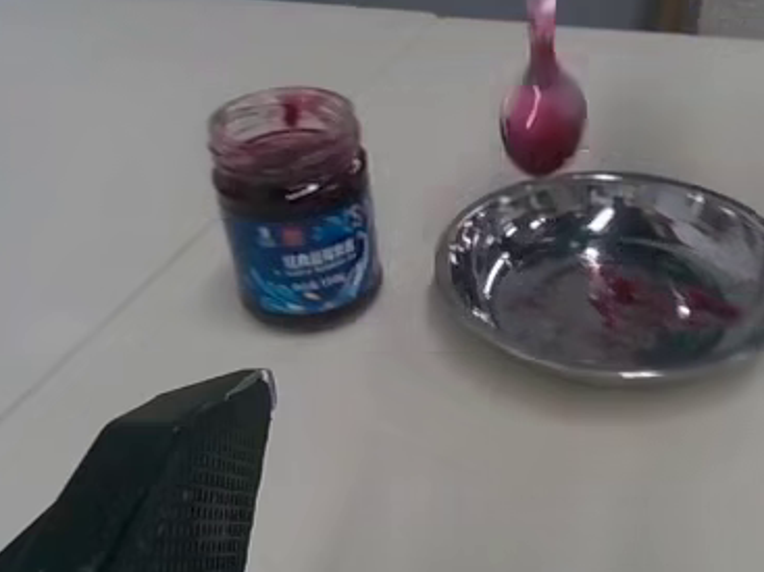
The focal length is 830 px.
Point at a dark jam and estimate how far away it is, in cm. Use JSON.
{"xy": [288, 152], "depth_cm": 28.0}
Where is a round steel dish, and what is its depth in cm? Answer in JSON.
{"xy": [606, 277], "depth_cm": 34.6}
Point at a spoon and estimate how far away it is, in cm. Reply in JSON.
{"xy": [542, 121], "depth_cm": 28.1}
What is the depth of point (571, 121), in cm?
28.5
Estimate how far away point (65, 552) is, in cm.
6.2
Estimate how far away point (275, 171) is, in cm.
28.1
